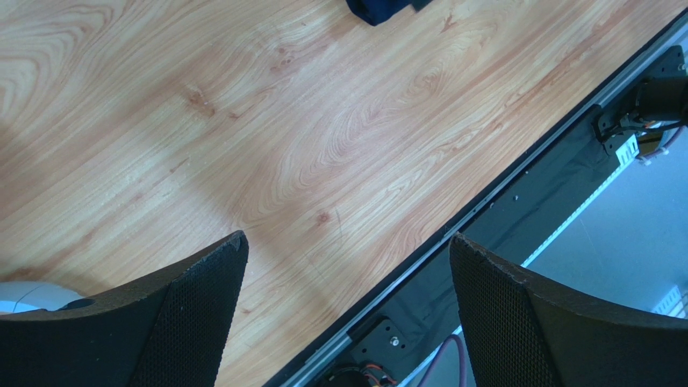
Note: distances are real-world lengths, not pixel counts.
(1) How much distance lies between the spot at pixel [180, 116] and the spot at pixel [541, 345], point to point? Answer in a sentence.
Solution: The spot at pixel [541, 345] lies at a distance from the spot at pixel [180, 116] of about 32.8 centimeters.
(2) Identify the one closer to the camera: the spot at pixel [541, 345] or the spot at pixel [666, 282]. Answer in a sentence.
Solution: Comparing the spot at pixel [541, 345] with the spot at pixel [666, 282], the nearer to the camera is the spot at pixel [541, 345].
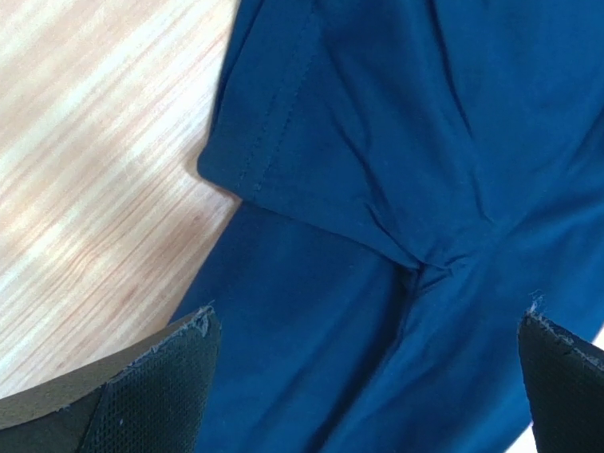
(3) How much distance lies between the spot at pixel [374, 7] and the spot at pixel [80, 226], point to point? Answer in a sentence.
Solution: The spot at pixel [80, 226] lies at a distance from the spot at pixel [374, 7] of about 12.2 centimeters.
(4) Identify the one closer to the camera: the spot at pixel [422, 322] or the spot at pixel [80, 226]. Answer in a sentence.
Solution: Comparing the spot at pixel [422, 322] with the spot at pixel [80, 226], the nearer to the camera is the spot at pixel [80, 226].
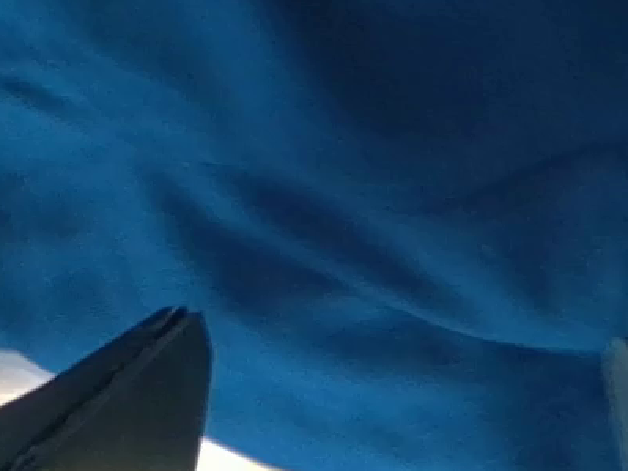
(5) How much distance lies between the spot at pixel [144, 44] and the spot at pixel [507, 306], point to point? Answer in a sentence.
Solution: The spot at pixel [507, 306] lies at a distance from the spot at pixel [144, 44] of about 6.7 centimeters.
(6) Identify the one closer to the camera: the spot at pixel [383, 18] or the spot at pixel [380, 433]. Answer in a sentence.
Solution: Comparing the spot at pixel [383, 18] with the spot at pixel [380, 433], the nearer to the camera is the spot at pixel [383, 18].
